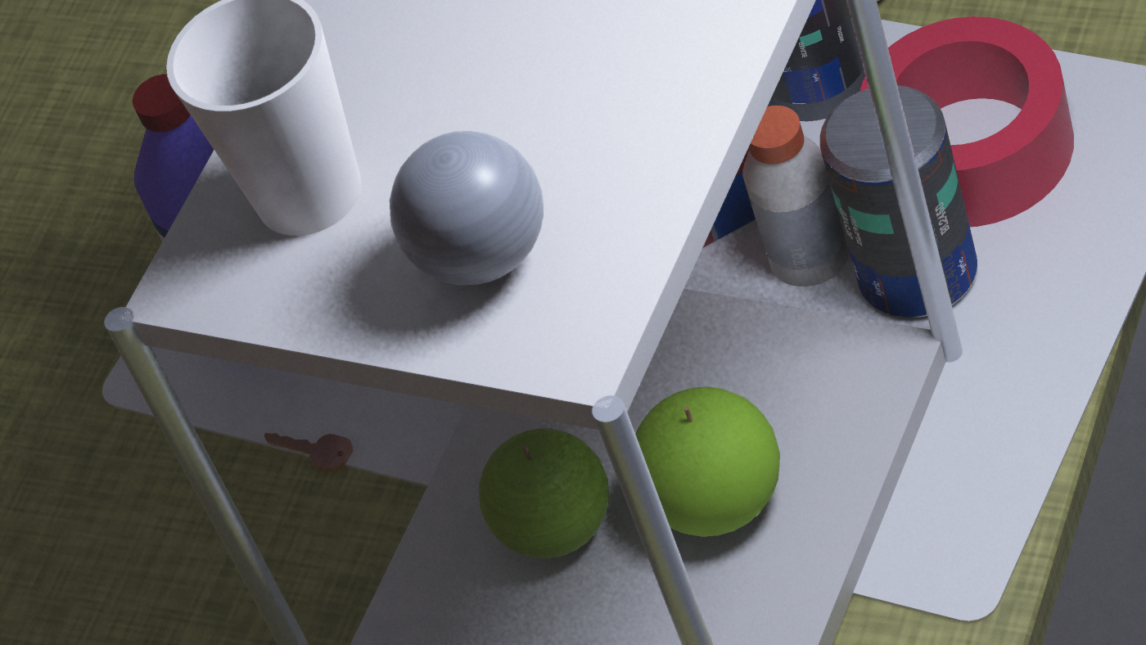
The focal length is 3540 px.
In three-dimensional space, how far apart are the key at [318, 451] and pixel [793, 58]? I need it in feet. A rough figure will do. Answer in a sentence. I'd say 1 ft.
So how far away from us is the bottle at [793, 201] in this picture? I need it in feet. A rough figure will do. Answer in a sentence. I'd say 6 ft.
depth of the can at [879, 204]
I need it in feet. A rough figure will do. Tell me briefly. Roughly 6 ft.
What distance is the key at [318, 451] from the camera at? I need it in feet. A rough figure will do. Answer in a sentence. It's roughly 6 ft from the lens.
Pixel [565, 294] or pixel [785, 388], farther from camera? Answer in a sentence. That's pixel [785, 388].
